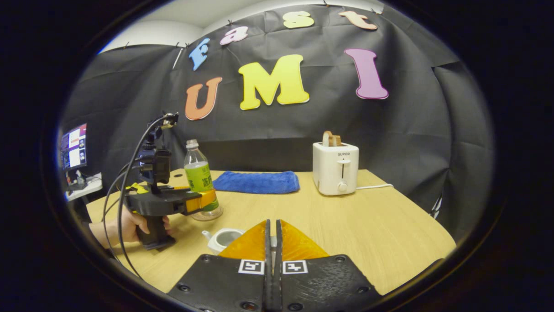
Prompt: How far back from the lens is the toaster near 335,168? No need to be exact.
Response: 39 centimetres

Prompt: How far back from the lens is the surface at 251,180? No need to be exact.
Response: 55 centimetres

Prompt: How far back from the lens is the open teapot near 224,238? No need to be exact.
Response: 17 centimetres

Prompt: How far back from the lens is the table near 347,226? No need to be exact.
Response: 25 centimetres

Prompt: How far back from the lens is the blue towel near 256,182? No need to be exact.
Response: 54 centimetres

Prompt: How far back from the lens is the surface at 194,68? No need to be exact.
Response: 83 centimetres

